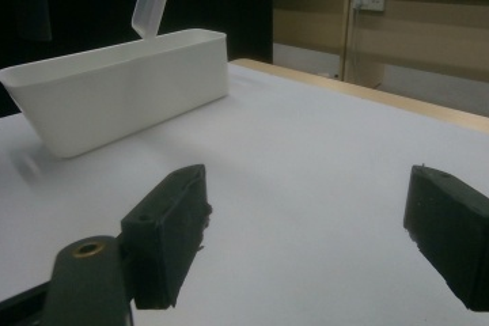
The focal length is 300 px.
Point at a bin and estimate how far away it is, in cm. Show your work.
Position in the image: (127, 82)
Opposite edges: (25, 115), (226, 73)
Span in pixels = sqrt((226 - 25)**2 + (115 - 73)**2) = 205 px
Real span ~ 25.6 cm
Distance from the camera = focal length * real span / span in pixels = 300 * 25.6 / 205 = 37.5 cm
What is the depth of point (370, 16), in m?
1.481
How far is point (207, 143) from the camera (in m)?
0.371
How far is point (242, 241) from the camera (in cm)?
24.6
